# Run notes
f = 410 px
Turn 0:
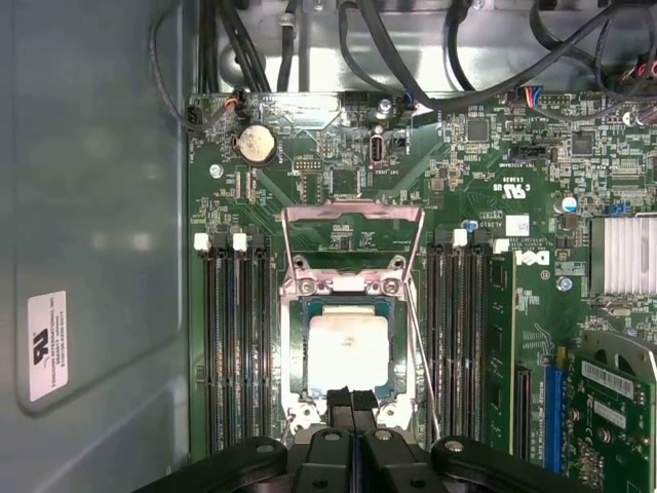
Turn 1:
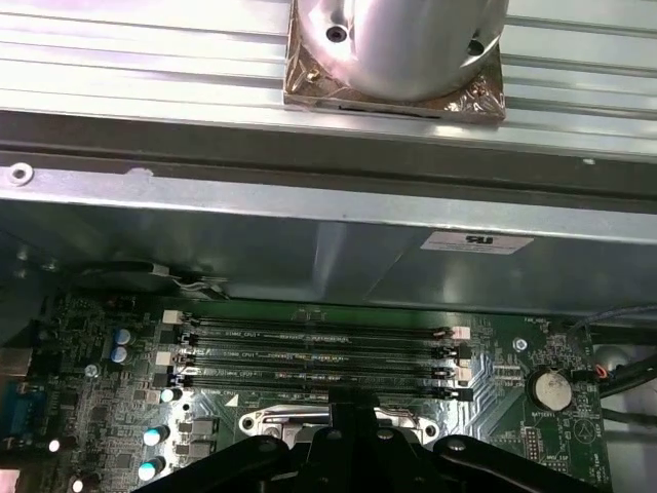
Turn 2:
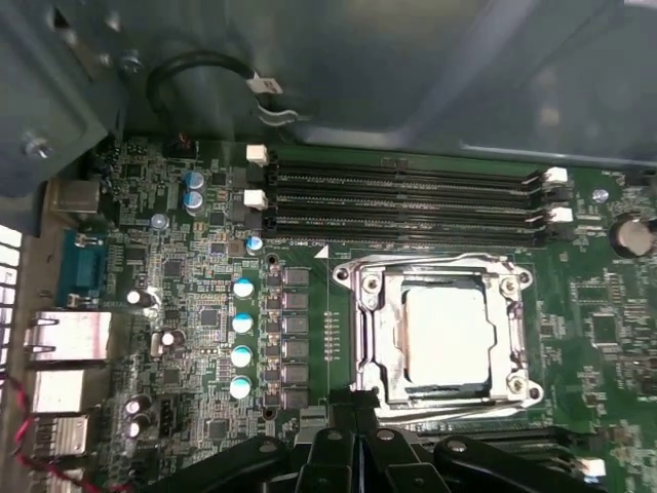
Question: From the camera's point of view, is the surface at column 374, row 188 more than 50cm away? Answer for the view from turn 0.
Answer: No.

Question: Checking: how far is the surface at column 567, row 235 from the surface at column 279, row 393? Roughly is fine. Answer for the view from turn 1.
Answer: 17cm.

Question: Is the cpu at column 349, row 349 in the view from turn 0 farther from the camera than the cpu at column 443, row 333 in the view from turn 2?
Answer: Yes.

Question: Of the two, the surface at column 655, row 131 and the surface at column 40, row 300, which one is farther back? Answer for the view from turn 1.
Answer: The surface at column 655, row 131.

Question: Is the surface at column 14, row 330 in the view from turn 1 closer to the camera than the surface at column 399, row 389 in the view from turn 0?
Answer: Yes.

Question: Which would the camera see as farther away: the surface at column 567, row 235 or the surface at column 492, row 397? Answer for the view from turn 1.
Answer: The surface at column 492, row 397.

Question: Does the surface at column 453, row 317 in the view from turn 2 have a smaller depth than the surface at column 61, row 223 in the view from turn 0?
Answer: No.

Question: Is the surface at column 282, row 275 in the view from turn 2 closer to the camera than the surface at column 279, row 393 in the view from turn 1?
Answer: Yes.

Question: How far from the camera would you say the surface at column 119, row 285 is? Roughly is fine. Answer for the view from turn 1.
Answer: 20cm.

